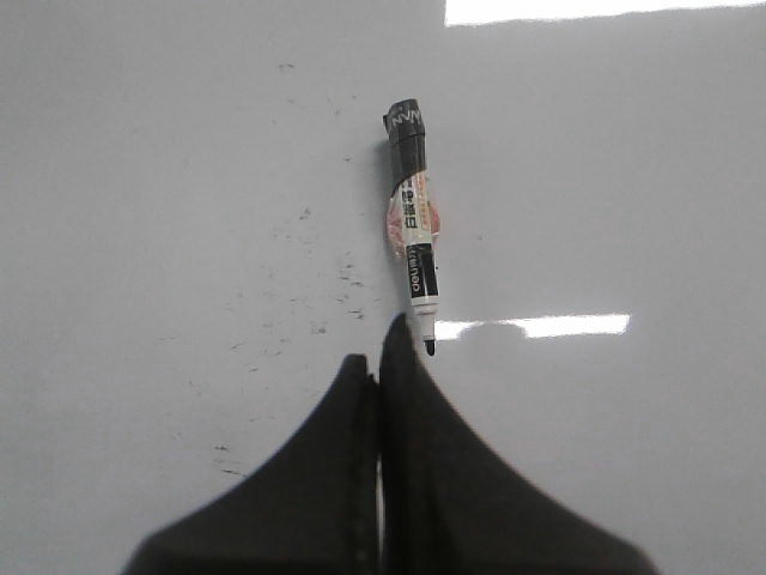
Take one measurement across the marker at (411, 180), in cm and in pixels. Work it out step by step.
Actual size ≈ 11.6 cm
Endpoints: (409, 99), (416, 312)
Size in pixels = √((416 - 409)² + (312 - 99)²) = 213 px
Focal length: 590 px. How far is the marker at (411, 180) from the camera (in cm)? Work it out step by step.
Depth = focal length · actual size / size in pixels = 590 · 11.6 / 213 = 32.1 cm
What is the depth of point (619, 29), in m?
0.35
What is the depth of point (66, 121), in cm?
34.8
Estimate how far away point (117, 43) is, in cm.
35.6
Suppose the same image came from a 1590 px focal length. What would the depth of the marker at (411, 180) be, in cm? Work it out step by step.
Depth = focal length · actual size / size in pixels = 1590 · 11.6 / 213 = 86.6 cm
